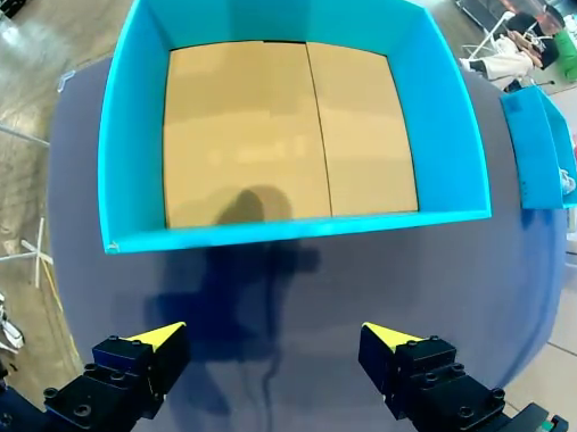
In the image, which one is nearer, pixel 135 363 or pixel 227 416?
pixel 135 363

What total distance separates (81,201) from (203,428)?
42.7cm

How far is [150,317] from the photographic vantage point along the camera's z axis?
0.272 metres

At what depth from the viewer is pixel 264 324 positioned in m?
0.297

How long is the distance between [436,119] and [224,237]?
30.4 cm

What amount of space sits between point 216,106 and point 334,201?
0.202 m

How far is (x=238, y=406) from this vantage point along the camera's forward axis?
11.32 inches

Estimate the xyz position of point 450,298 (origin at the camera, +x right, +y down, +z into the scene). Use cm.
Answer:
(29.7, 14.1, 34.7)

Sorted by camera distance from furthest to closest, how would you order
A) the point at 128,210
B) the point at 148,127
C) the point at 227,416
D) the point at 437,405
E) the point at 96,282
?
the point at 227,416, the point at 96,282, the point at 148,127, the point at 128,210, the point at 437,405

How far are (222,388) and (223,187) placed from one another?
0.971 ft

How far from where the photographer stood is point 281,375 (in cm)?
29.9

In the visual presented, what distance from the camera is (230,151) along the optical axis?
292mm

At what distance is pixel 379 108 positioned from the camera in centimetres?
32.6

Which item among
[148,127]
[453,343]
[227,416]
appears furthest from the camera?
[453,343]

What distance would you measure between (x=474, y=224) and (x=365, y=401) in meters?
0.385

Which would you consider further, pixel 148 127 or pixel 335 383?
pixel 335 383

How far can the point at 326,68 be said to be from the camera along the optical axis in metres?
0.313

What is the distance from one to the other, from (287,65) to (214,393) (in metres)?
0.508

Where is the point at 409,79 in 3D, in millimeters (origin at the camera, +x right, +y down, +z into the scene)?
(188, -216, 296)

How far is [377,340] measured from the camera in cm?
9.2

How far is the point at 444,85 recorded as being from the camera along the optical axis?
0.754ft

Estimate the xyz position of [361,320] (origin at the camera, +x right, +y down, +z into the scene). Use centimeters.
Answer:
(10.9, 15.0, 31.8)
